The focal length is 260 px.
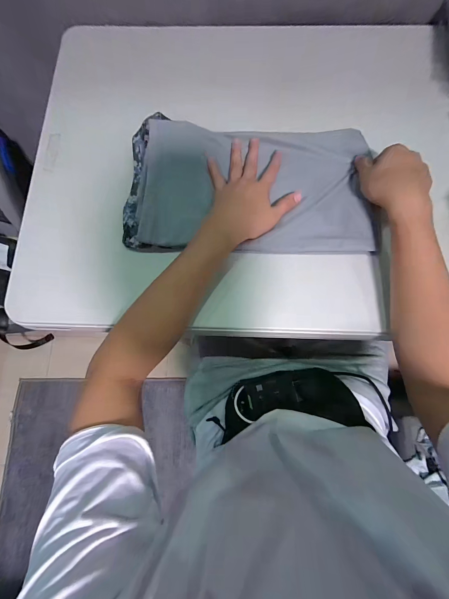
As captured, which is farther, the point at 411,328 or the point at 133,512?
the point at 411,328

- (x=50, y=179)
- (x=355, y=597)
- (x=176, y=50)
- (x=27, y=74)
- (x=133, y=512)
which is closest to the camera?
(x=355, y=597)

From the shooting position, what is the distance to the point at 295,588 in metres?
0.184

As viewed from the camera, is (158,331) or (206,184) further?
(206,184)

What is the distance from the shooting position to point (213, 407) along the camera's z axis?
51.2cm

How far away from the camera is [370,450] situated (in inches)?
11.62

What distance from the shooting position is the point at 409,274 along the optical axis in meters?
0.334

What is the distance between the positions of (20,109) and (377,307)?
3.722 feet

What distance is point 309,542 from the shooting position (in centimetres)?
21.5

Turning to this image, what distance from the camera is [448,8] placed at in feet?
1.549

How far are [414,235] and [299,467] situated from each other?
31.6 cm

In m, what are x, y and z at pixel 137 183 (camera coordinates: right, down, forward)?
(-0.143, -0.190, 0.426)

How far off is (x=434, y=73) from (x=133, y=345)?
2.262 ft

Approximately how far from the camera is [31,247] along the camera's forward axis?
0.427m

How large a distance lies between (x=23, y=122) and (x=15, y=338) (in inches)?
32.42

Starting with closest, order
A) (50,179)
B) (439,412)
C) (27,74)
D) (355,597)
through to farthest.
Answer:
1. (355,597)
2. (439,412)
3. (50,179)
4. (27,74)

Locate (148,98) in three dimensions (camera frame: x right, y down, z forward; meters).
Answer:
(-0.153, -0.404, 0.523)

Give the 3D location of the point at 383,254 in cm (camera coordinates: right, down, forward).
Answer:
(24.1, -6.9, 39.4)

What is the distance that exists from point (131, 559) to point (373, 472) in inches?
9.27

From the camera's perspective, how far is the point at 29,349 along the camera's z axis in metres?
1.098

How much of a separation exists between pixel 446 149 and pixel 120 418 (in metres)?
0.652

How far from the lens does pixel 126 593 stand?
0.598ft
